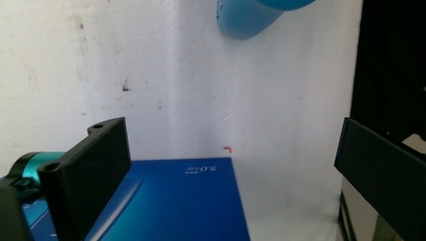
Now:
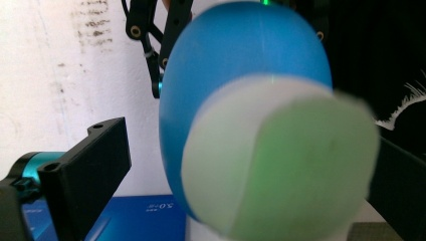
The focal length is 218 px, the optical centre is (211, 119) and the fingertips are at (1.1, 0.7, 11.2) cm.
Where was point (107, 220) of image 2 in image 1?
[137, 183]
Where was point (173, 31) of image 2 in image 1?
out of view
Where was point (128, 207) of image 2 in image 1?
[162, 170]
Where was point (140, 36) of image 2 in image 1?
out of view
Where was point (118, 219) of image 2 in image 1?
[151, 182]
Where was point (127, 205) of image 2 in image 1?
[160, 168]
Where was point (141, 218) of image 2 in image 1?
[178, 181]
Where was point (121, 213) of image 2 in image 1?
[154, 176]
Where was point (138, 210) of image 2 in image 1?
[174, 173]
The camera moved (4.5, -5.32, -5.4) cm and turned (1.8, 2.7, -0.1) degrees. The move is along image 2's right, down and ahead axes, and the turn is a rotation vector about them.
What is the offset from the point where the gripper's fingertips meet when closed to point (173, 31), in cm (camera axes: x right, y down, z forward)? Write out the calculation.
Same point in image 1: out of view, so can't triangulate
Depth by eye ≈ 12.4 cm
Right of the camera = (x − centre x) × depth ÷ focal length = (173 − 211) × 12.4 ÷ 218 = -2.2 cm
Down from the camera = (y − centre y) × depth ÷ focal length = (31 − 119) × 12.4 ÷ 218 = -5.0 cm
Offset = (right, down, depth) − fingertips = (-2.2, -5.0, 12.4) − (1.1, 0.7, 11.2) = (-3.3, -5.7, 1.2) cm
Would closing now pinch that exact spot? no
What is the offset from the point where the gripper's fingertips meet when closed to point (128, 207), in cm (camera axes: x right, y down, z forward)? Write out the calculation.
Same point in image 1: (162, 170)
Lens distortion: small
With the camera's turn undone = (162, 170) rotated by (-1.8, -2.7, 0.1) degrees = (151, 178)
Shift in y = 178 − 207 = -29 px
Pixels from centre = 178 − 119 = 59 px
Depth = (focal length × move down − pixels from centre × move ahead) ÷ shift = (218 × (-5.32) − 59 × (-5.4)) ÷ (-29) = (-1159.76 − (-318.6)) ÷ (-29) = -841.16 ÷ (-29) = 29.0 cm
Right of the camera ≈ -11.2 cm
Down from the camera ≈ 11.7 cm
Offset = (right, down, depth) − fingertips = (-11.2, 11.7, 29.0) − (1.1, 0.7, 11.2) = (-12.3, 11.0, 17.8) cm
Would closing now pinch that exact spot? no
